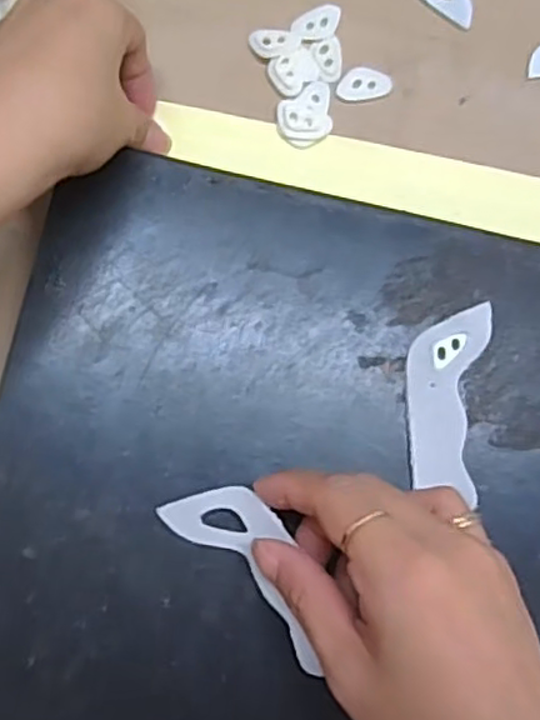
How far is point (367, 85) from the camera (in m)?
0.365
